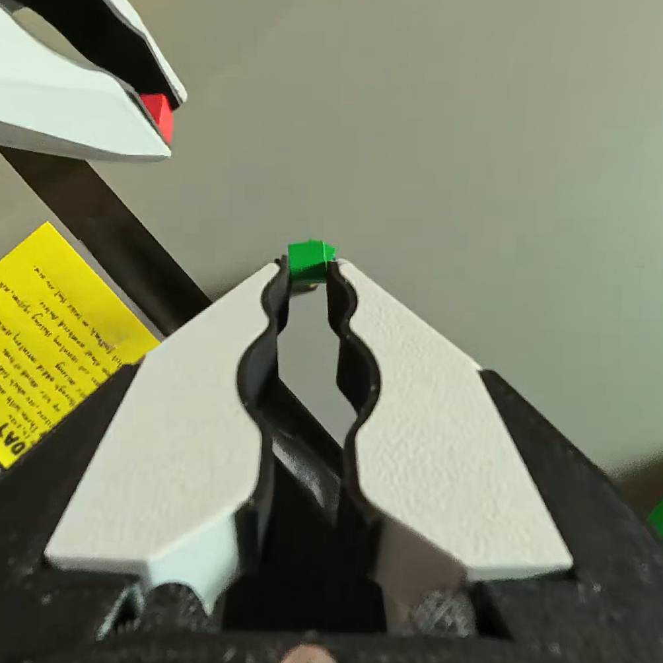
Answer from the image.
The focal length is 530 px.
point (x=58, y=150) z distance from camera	4.4 inches
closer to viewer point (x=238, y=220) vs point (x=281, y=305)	Point (x=281, y=305)
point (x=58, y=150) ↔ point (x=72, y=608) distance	3.7 inches
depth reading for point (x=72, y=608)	2.3 inches
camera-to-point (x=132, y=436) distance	3.1 inches
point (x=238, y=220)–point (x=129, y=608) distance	7.2 inches
